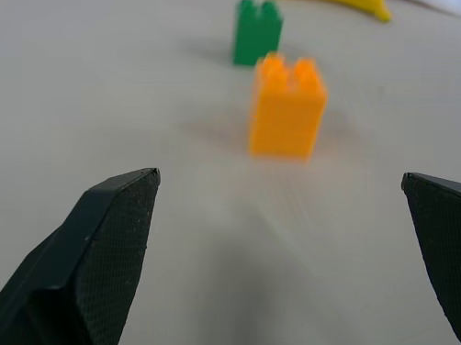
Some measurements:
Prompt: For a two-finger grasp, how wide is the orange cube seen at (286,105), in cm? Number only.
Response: 3.6

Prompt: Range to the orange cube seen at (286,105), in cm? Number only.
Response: 18.0

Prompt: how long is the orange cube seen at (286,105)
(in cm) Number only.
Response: 5.2

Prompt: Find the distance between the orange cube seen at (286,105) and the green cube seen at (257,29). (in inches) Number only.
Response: 4.5

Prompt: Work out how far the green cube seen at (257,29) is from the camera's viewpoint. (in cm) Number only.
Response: 26.9

